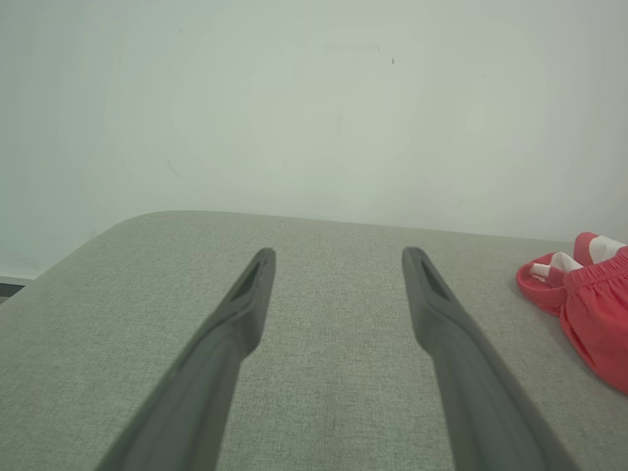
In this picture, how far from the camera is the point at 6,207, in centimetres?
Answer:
Approx. 69.0 centimetres.
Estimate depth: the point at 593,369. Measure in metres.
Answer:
Approx. 0.235 metres.
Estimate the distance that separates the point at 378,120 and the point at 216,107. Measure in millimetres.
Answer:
Approx. 297 millimetres.
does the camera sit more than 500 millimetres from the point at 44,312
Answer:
No.
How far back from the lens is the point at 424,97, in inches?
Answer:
Approx. 22.3 inches.
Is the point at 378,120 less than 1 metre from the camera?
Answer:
Yes.
